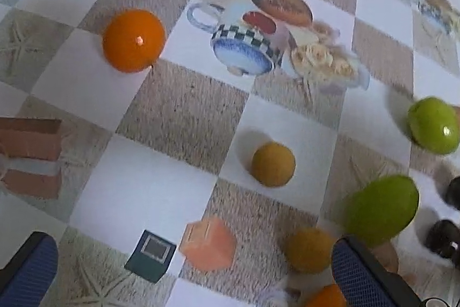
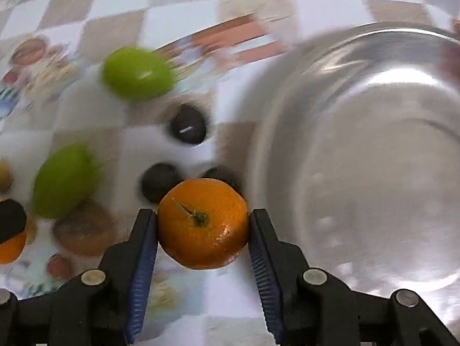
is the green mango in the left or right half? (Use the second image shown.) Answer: Left.
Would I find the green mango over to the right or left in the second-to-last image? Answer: Right.
